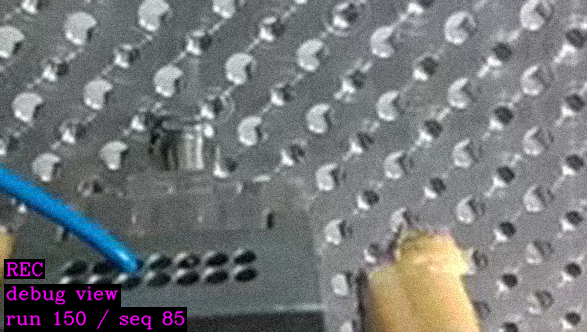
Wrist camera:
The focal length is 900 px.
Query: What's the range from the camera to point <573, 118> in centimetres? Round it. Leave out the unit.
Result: 26
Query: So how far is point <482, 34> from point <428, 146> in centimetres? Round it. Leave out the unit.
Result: 4
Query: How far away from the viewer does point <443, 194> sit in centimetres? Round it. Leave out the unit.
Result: 27
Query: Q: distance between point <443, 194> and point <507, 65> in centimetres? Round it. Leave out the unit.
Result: 4
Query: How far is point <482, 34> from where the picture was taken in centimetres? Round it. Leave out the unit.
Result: 25
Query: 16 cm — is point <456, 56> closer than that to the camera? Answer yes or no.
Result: no
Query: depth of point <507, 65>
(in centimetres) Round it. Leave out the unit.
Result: 25
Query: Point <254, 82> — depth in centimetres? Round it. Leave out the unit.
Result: 24
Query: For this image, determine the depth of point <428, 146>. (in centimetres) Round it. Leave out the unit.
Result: 26
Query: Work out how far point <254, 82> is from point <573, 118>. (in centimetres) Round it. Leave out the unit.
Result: 9
